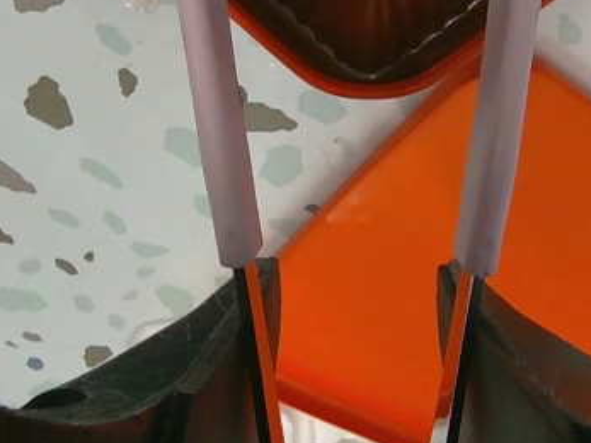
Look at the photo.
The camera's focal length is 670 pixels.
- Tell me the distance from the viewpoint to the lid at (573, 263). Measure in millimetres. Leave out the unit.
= 259
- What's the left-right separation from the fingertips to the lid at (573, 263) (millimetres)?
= right by 82
